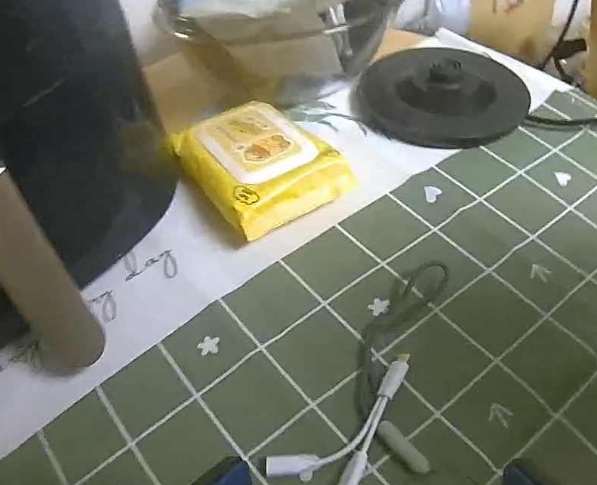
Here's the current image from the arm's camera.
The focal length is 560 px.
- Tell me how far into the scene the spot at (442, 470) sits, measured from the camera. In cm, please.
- roughly 26.5 centimeters
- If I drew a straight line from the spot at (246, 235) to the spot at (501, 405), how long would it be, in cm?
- roughly 19.0 centimeters
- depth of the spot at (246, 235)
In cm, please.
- roughly 36.5 centimeters
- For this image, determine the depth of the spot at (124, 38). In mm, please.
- roughly 333 millimeters
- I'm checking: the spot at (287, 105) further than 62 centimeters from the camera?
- no
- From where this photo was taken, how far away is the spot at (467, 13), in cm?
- roughly 75.2 centimeters
